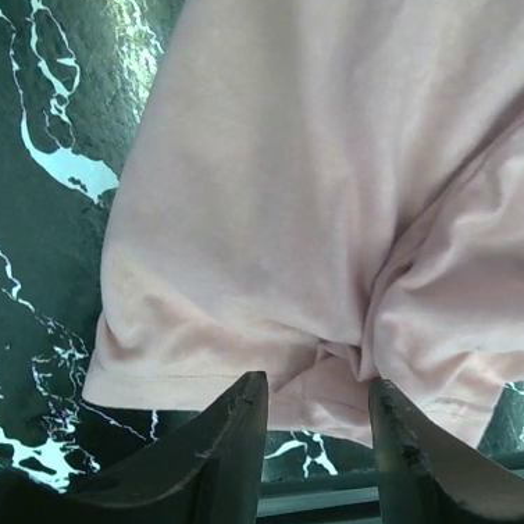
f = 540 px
In the pointing direction, the distance still to close between the jaws and the pink shirt at 407,163 is 3 inches.
The lateral shift required before the jaws line up with the pink shirt at 407,163 is 1 inch to the right.
